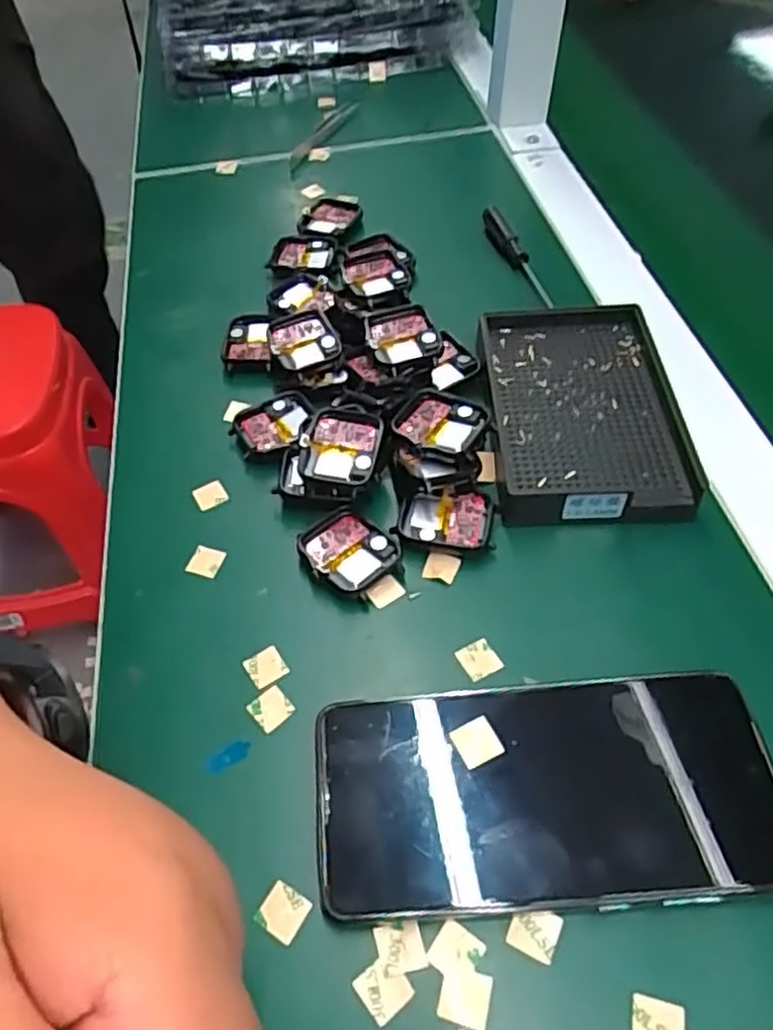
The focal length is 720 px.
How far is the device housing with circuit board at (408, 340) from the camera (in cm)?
38.6
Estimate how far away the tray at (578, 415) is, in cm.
37.5
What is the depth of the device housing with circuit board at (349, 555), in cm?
33.8
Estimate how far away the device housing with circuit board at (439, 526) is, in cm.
34.3
